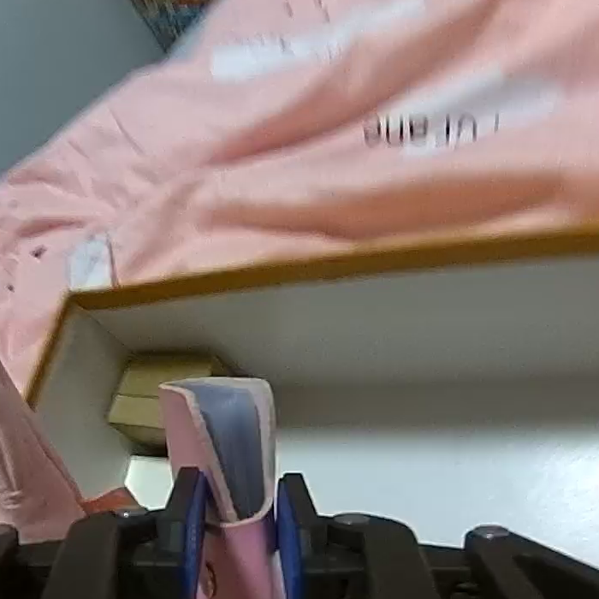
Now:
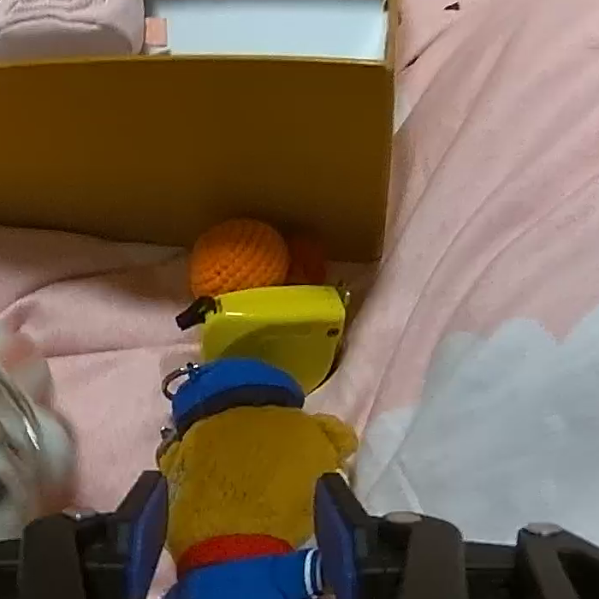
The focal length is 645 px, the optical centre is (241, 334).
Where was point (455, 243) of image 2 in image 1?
out of view
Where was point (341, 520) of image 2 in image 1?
on the gripper
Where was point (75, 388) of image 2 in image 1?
out of view
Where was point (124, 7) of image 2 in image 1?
hidden
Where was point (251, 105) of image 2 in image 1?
out of view
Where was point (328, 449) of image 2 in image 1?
out of view
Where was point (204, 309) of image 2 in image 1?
out of view
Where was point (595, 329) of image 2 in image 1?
out of view
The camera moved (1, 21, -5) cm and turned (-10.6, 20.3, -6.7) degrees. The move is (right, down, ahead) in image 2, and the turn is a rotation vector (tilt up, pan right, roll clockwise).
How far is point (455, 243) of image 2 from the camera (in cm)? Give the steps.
In image 1: out of view, so can't triangulate
Estimated depth: about 21.9 cm
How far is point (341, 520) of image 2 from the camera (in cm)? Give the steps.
In image 1: it moves with the camera, so can't triangulate
Estimated depth: about 10.9 cm
